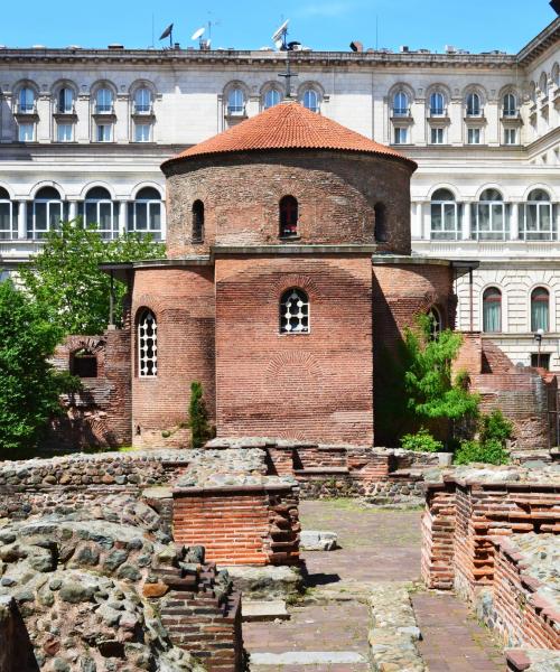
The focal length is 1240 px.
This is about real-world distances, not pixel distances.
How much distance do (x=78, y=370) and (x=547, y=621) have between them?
2755 cm

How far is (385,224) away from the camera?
32.6 m

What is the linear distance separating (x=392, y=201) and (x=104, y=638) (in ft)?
88.7

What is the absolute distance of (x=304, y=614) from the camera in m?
11.4

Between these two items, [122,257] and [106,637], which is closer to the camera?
[106,637]

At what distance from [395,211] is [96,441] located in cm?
993

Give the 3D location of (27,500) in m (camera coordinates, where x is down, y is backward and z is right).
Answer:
(2.44, -18.42, -3.76)

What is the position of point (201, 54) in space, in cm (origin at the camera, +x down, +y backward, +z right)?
(-1585, -6962, -444)

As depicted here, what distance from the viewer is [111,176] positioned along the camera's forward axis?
5762 centimetres

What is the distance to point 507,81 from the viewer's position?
236ft

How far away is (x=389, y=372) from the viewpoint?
2959cm

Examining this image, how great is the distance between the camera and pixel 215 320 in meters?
28.7

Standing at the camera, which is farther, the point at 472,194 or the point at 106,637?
the point at 472,194

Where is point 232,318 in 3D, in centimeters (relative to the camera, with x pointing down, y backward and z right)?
(-39, -2814, -108)

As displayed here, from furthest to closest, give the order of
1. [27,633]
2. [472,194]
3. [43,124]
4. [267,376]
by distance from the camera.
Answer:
[43,124], [472,194], [267,376], [27,633]

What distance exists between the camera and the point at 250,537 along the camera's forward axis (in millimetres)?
12820

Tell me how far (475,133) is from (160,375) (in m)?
45.9

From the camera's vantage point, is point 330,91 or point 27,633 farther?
point 330,91

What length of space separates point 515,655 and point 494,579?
13.5 ft

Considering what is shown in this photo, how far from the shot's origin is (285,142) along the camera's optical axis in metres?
31.1

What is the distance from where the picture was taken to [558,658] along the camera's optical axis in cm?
671

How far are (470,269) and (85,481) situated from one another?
1542cm

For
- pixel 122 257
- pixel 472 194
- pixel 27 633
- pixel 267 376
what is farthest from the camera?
pixel 472 194
